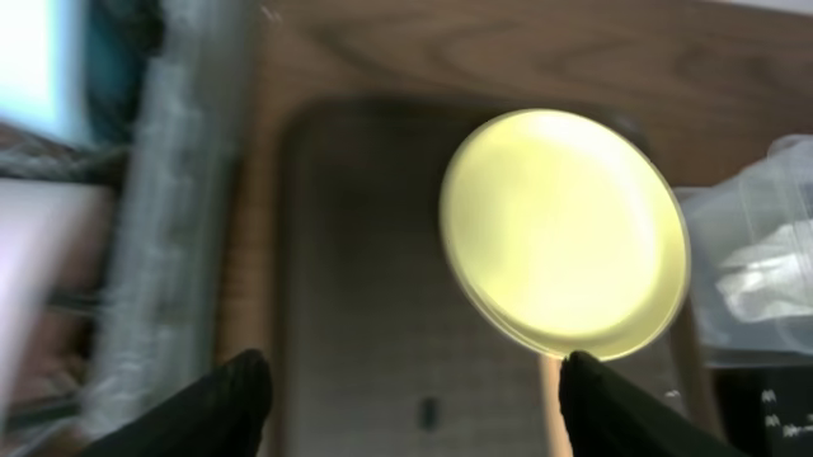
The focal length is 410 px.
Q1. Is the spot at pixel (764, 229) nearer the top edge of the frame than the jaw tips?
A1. Yes.

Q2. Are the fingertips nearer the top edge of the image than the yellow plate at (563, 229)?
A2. No.

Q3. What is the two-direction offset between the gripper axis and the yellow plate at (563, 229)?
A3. 4.6 in to the right and 2.6 in down.

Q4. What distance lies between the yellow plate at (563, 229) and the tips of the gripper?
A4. About 9.9 in.

